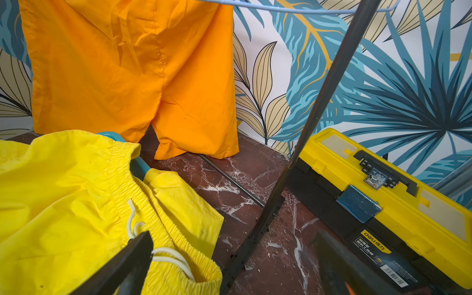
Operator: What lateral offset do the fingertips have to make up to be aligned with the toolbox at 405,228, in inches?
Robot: 12.8 inches to the right
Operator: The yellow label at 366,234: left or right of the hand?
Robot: right
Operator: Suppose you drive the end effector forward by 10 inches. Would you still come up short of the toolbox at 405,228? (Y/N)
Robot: N
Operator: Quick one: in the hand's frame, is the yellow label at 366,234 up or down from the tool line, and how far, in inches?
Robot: 9.8 inches down
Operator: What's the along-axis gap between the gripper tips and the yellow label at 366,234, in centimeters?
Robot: about 19.3 centimeters
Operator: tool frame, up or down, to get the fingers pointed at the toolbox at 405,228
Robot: down
